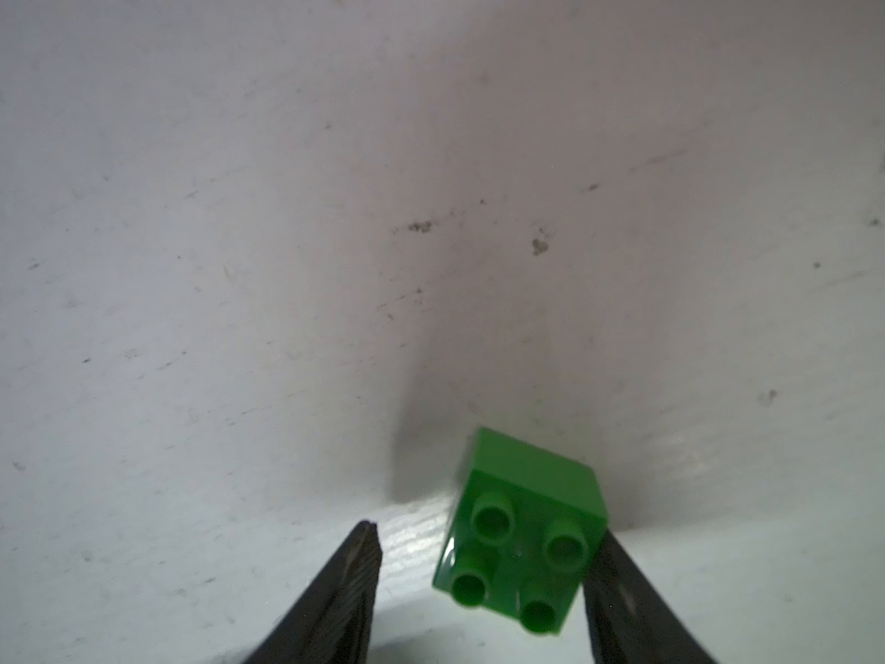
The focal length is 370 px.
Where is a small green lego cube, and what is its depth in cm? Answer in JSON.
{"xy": [529, 527], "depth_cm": 8.2}
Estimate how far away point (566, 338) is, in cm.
9.3
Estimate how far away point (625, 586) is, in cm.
7.2
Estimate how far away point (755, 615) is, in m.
0.101
